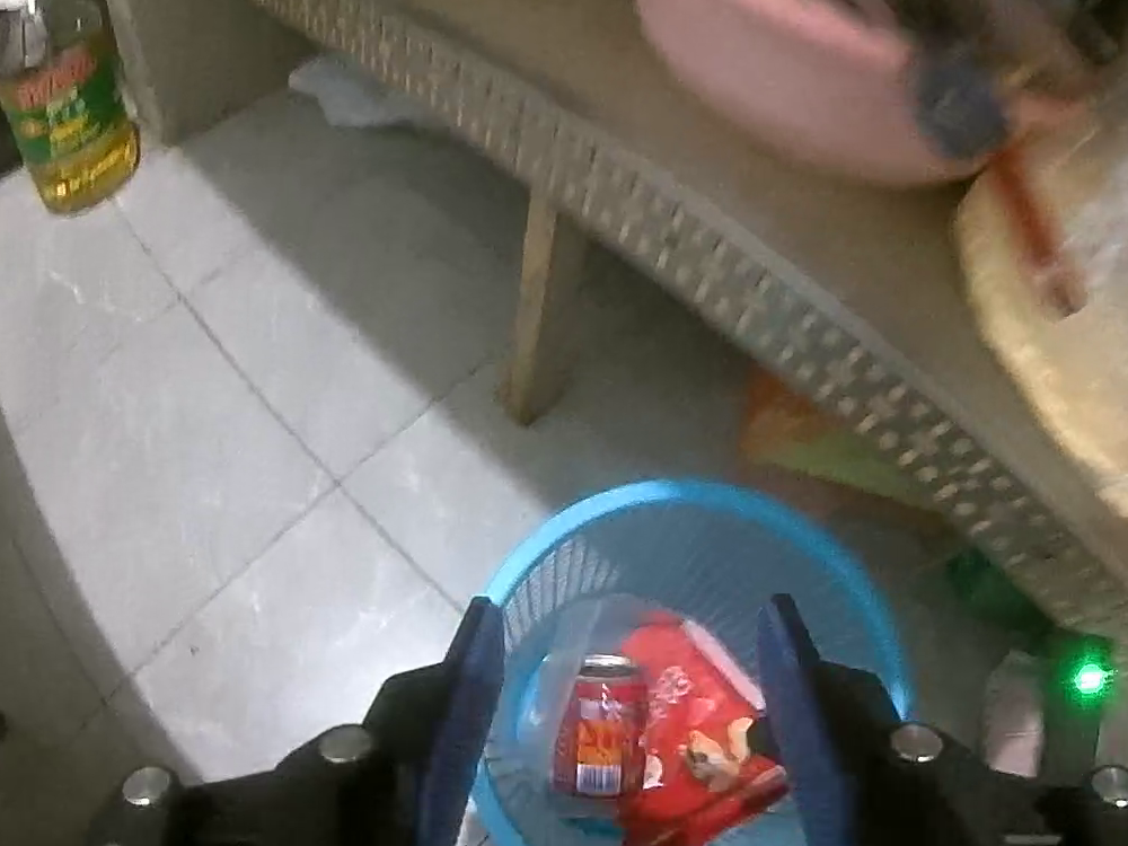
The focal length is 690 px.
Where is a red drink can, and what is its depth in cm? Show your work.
Position in the image: (608, 702)
Edges: (560, 725), (643, 731)
Span in pixels = √((643 − 560)² + (731 − 725)²) = 83 px
Real span ≈ 5.7 cm
Distance from the camera = focal length × real span ÷ span in pixels = 690 × 5.7 ÷ 83 = 47.4 cm
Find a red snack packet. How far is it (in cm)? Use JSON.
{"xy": [708, 783], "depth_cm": 44.7}
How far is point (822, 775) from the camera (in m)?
0.08
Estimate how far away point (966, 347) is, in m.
0.28
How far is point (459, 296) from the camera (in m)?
0.68
